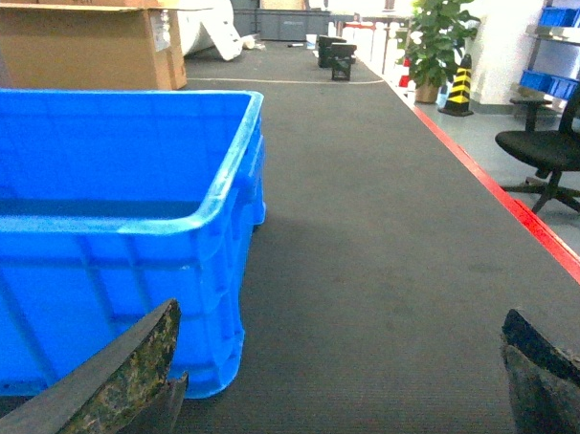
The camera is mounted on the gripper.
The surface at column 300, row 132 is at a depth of 94.6 cm.
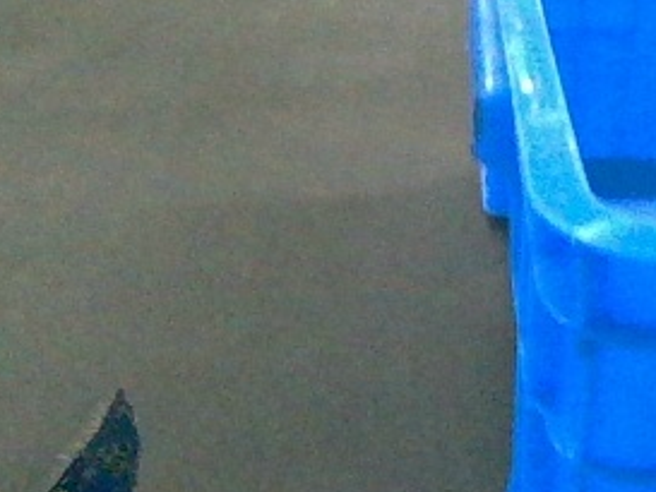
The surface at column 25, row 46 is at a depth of 77.1 cm.
